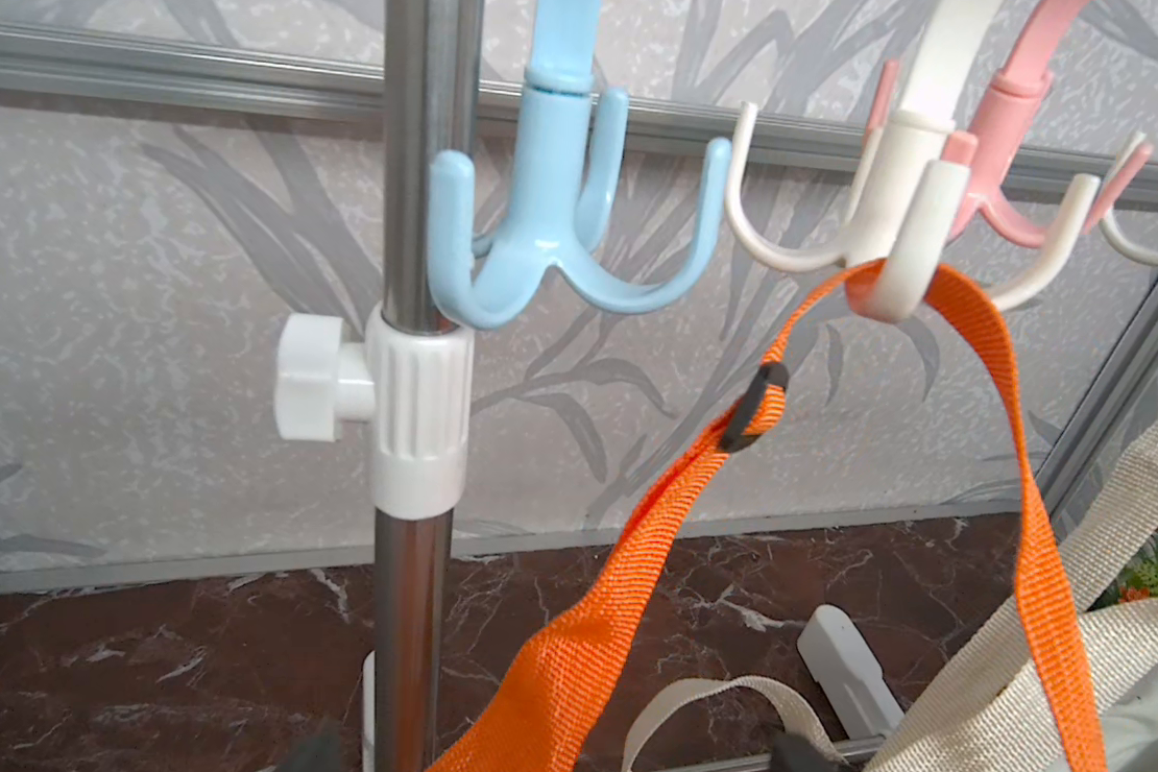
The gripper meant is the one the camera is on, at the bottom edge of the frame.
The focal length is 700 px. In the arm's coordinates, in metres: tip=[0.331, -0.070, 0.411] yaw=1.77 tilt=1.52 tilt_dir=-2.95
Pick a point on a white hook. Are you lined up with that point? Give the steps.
White hook: at (898, 261)
Spot straight below the gripper: below the picture
Error right in the picture ≈ 0.075 m
Error up in the picture ≈ 0.097 m
Picture right, in the arm's axes = (cos(yaw), sin(yaw)) = (cos(1.77), sin(1.77)) = (-0.198, 0.980)
Picture up, in the arm's axes = (-sin(yaw), cos(yaw)) = (-0.980, -0.198)
Move = error right * picture right + error up * picture up = 0.075 * (-0.198, 0.980) + 0.097 * (-0.980, -0.198) = (-0.110, 0.054) m
Goal = tip + move = (0.331, -0.070) + (-0.110, 0.054) = (0.221, -0.016) m
Length of the move = sqrt((-0.110)^2 + 0.054^2) = 0.123 m
Lined up (within 0.02 m)? 0.123 >= 0.02, so no
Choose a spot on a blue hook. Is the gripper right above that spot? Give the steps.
Blue hook: at (530, 261)
Spot straight below the gripper: below the picture
Error right in the picture ≈ -0.010 m
Error up in the picture ≈ 0.086 m
Picture right, in the arm's axes = (cos(yaw), sin(yaw)) = (cos(1.77), sin(1.77)) = (-0.198, 0.980)
Picture up, in the arm's axes = (-sin(yaw), cos(yaw)) = (-0.980, -0.198)
Move = error right * picture right + error up * picture up = -0.010 * (-0.198, 0.980) + 0.086 * (-0.980, -0.198) = (-0.082, -0.027) m
Goal = tip + move = (0.331, -0.070) + (-0.082, -0.027) = (0.249, -0.097) m
Length of the move = sqrt((-0.082)^2 + (-0.027)^2) = 0.086 m
Lined up (within 0.02 m)? 0.086 >= 0.02, so no
